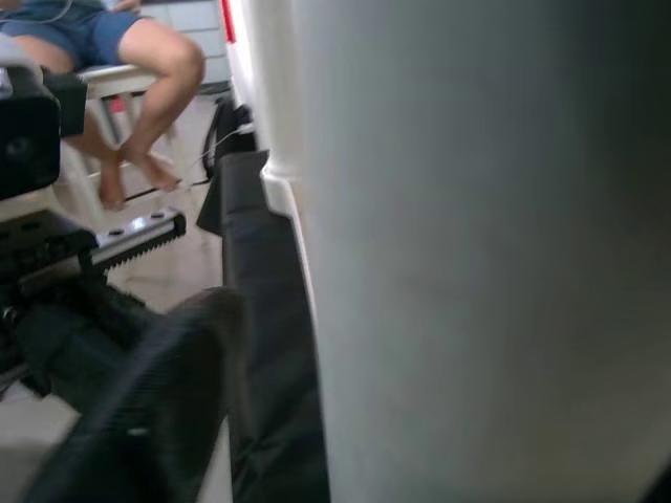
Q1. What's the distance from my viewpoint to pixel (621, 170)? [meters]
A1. In this image, the depth of pixel (621, 170) is roughly 0.11 metres.

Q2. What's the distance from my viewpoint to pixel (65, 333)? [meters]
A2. In this image, the depth of pixel (65, 333) is roughly 0.15 metres.

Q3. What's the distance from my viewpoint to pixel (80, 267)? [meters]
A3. In this image, the depth of pixel (80, 267) is roughly 0.17 metres.

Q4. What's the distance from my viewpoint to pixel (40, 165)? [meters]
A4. In this image, the depth of pixel (40, 165) is roughly 0.15 metres.

